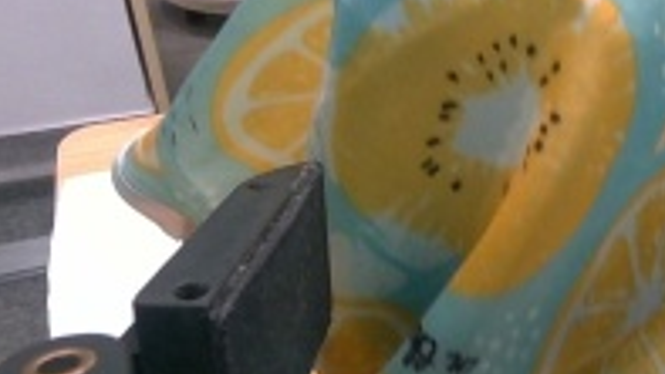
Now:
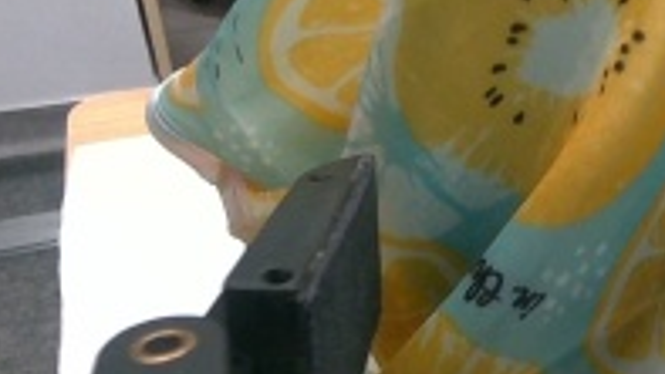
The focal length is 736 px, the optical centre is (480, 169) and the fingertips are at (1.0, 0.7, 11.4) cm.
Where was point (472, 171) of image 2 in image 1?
[415, 234]
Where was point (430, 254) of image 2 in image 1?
[379, 312]
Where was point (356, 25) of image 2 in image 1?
[304, 93]
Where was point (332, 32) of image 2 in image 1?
[282, 101]
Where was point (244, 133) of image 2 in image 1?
[203, 194]
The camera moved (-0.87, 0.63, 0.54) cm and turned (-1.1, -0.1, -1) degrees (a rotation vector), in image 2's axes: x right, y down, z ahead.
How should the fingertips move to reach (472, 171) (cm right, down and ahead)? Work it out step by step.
Same point in image 1: (415, 234)
Lens distortion: small
With the camera's turn undone = (415, 234) rotated by (1.1, 0.1, 1) degrees = (415, 219)
Parallax in x = 415 - 472 = -57 px
Pixels from centre = 415 - 480 = -65 px
Depth = (focal length * move right - pixels from centre * move ahead) / parallax = (736 * (-0.87) - (-65) * 0.54) / (-57) = (-640.32 - (-35.1)) / (-57) = -605.22 / (-57) = 10.6 cm
Right of the camera = (x - centre x) * depth / focal length = (472 - 480) * 10.6 / 736 = -0.1 cm
Down from the camera = (y - centre y) * depth / focal length = (171 - 169) * 10.6 / 736 = 0.0 cm
Offset = (right, down, depth) - fingertips = (-0.1, 0.0, 10.6) - (1.0, 0.7, 11.4) = (-1.1, -0.7, -0.8) cm
If I closed now, would that point be between the fingertips? yes
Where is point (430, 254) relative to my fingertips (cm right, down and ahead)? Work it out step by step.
Same point in image 1: (379, 312)
Lens distortion: small
With the camera's turn undone = (379, 312) rotated by (1.1, 0.1, 1) degrees = (378, 296)
Parallax in x = 378 - 430 = -52 px
Pixels from centre = 378 - 480 = -102 px
Depth = (focal length * move right - pixels from centre * move ahead) / parallax = (736 * (-0.87) - (-102) * 0.54) / (-52) = (-640.32 - (-55.08)) / (-52) = -585.24 / (-52) = 11.3 cm
Right of the camera = (x - centre x) * depth / focal length = (430 - 480) * 11.3 / 736 = -0.8 cm
Down from the camera = (y - centre y) * depth / focal length = (254 - 169) * 11.3 / 736 = 1.3 cm
Offset = (right, down, depth) - fingertips = (-0.8, 1.3, 11.3) - (1.0, 0.7, 11.4) = (-1.8, 0.6, -0.1) cm
If I closed now, would that point be between the fingertips? yes
